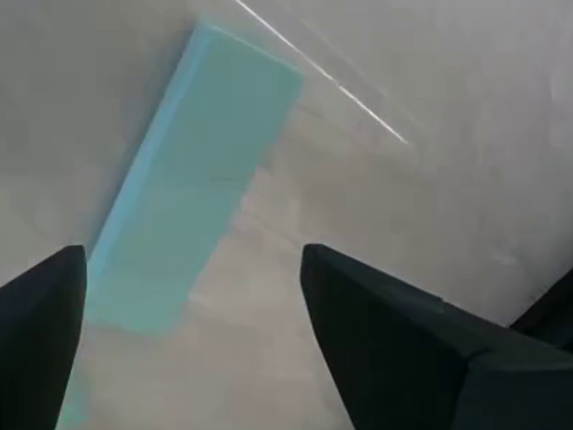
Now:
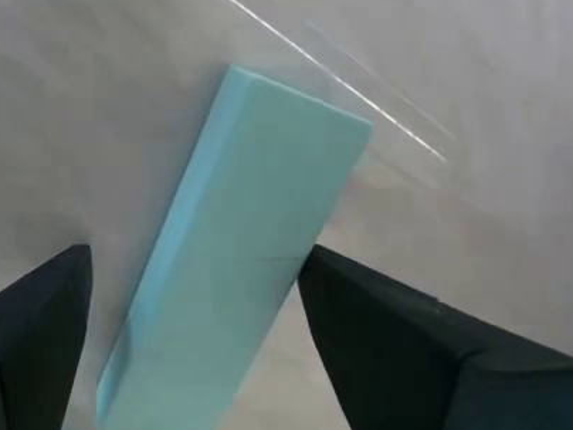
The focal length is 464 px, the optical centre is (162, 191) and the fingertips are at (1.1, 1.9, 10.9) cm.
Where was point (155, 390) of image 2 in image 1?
[126, 282]
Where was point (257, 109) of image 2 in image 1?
[215, 58]
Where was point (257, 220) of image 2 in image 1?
[212, 149]
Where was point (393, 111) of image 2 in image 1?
[327, 66]
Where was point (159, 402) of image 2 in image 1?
[130, 291]
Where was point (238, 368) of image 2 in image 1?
[195, 266]
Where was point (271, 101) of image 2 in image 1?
[227, 51]
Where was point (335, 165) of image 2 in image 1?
[275, 110]
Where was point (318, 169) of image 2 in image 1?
[262, 110]
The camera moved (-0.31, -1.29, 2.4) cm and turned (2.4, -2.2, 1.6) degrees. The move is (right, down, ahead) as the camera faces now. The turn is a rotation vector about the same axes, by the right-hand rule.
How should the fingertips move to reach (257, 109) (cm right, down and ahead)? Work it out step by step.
Match in image 1: (215, 58)
Lens distortion: small
Without the rotation = (215, 58) rotated by (-2.4, 2.2, -1.6) degrees = (229, 77)
Shift in y = 77 - 109 = -32 px
Pixels from centre = 77 - 191 = -114 px
Depth = (focal length * move down - pixels from centre * move ahead) / shift = (464 * (-1.29) - (-114) * 2.4) / (-32) = (-598.56 - (-273.6)) / (-32) = -324.96 / (-32) = 10.2 cm
Right of the camera = (x - centre x) * depth / focal length = (257 - 162) * 10.2 / 464 = 2.1 cm
Down from the camera = (y - centre y) * depth / focal length = (109 - 191) * 10.2 / 464 = -1.8 cm
Offset = (right, down, depth) - fingertips = (2.1, -1.8, 10.2) - (1.1, 1.9, 10.9) = (1.0, -3.7, -0.7) cm
Would closing now pinch that exact spot? no
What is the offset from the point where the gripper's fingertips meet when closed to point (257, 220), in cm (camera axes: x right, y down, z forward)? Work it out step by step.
Match in image 1: (212, 149)
Lens distortion: small
Without the rotation = (212, 149) rotated by (-2.4, 2.2, -1.6) degrees = (229, 167)
Shift in y = 167 - 220 = -53 px
Pixels from centre = 167 - 191 = -24 px
Depth = (focal length * move down - pixels from centre * move ahead) / shift = (464 * (-1.29) - (-24) * 2.4) / (-53) = (-598.56 - (-57.6)) / (-53) = -540.96 / (-53) = 10.2 cm
Right of the camera = (x - centre x) * depth / focal length = (257 - 162) * 10.2 / 464 = 2.1 cm
Down from the camera = (y - centre y) * depth / focal length = (220 - 191) * 10.2 / 464 = 0.6 cm
Offset = (right, down, depth) - fingertips = (2.1, 0.6, 10.2) - (1.1, 1.9, 10.9) = (1.0, -1.3, -0.7) cm
Would closing now pinch that exact spot? maybe
